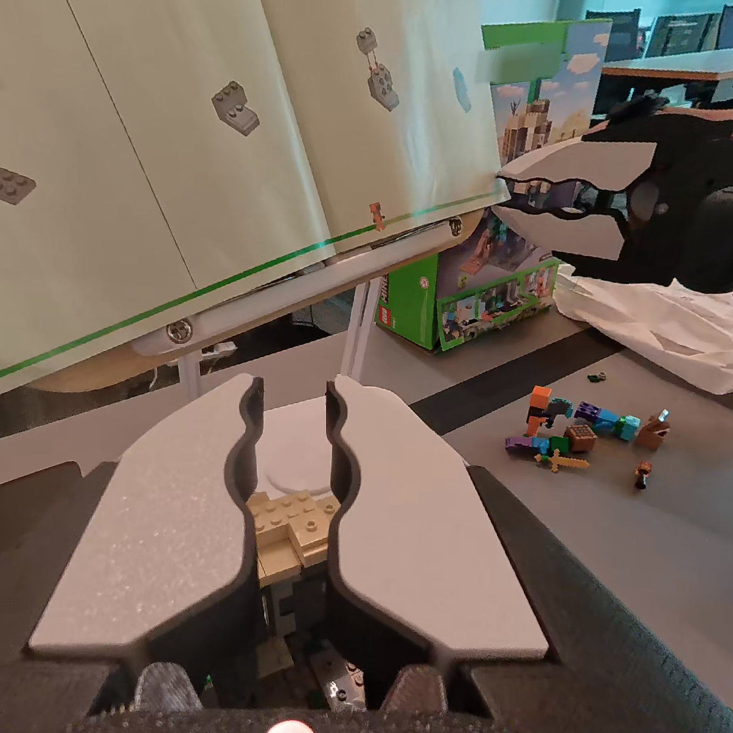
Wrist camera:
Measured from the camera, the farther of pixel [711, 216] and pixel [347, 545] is pixel [711, 216].
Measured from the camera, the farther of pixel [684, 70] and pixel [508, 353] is pixel [684, 70].
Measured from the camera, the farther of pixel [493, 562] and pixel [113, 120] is pixel [113, 120].
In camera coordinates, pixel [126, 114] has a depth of 183mm.
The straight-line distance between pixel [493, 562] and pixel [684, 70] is 3369mm.
